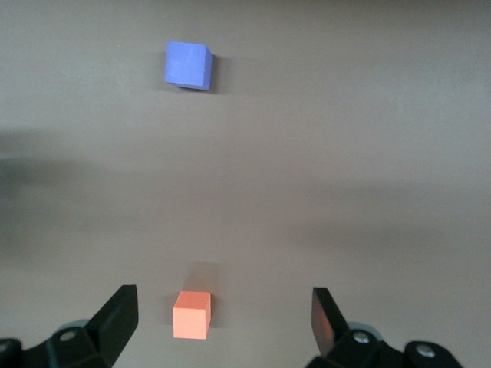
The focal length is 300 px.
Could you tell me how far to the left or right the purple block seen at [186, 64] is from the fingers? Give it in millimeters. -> Left 79 mm
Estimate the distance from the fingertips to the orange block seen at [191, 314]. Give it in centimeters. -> 43.3 cm
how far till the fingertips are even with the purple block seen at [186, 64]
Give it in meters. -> 0.315 m
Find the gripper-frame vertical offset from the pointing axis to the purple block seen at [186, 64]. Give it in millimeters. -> Up 210 mm
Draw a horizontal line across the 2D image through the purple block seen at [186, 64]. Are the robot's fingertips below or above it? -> Below
